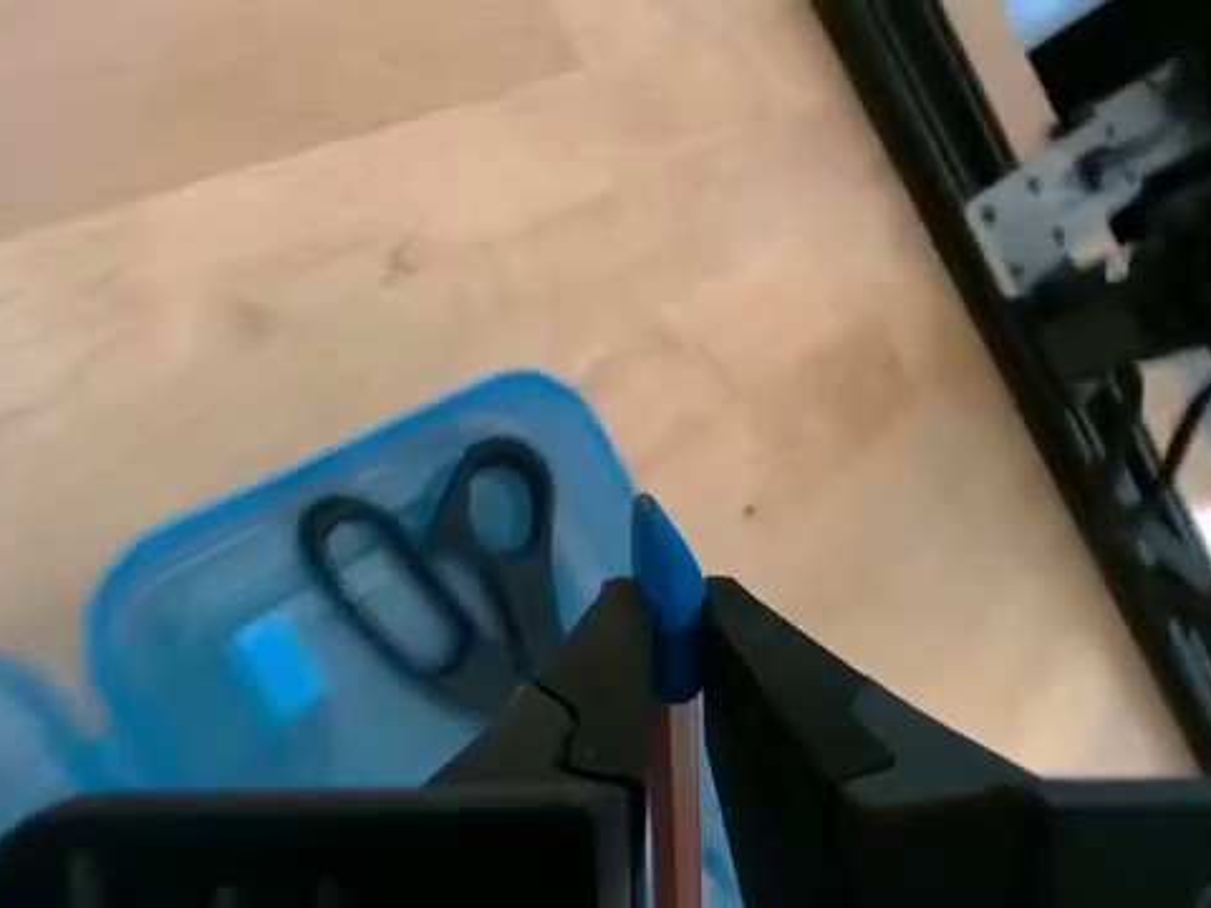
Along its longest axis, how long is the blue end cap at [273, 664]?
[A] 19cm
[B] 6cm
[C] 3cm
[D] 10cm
C
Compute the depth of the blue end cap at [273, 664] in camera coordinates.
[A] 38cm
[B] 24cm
B
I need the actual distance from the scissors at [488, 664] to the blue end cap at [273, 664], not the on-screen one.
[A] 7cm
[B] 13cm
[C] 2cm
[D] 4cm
A
